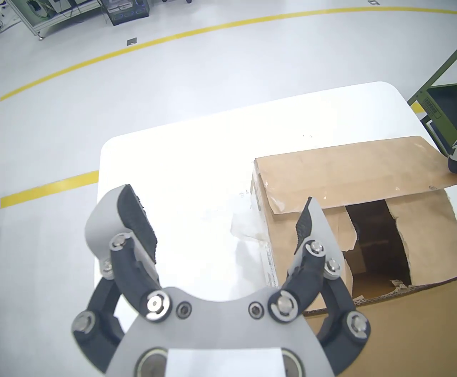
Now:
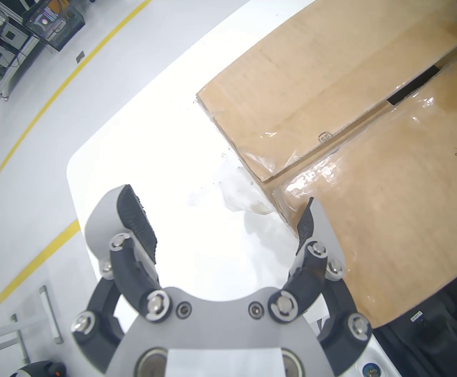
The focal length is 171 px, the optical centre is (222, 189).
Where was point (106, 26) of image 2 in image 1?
[167, 29]
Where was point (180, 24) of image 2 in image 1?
[230, 61]
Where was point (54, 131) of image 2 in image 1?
[76, 91]
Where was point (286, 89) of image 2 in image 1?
[305, 186]
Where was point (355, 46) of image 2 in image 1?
[346, 180]
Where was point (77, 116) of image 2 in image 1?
[105, 90]
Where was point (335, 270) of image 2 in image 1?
on the gripper
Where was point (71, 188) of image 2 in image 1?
[101, 163]
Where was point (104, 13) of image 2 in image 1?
[169, 16]
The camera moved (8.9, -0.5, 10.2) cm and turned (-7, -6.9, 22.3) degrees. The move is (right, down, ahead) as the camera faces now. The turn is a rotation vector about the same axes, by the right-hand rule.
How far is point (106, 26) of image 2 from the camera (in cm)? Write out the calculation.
In image 1: (167, 29)
Lens distortion: too large to triangulate
Estimated depth ≈ 150.2 cm
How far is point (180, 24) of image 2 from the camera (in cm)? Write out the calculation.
In image 1: (230, 61)
Lens distortion: too large to triangulate
Estimated depth ≈ 122.5 cm
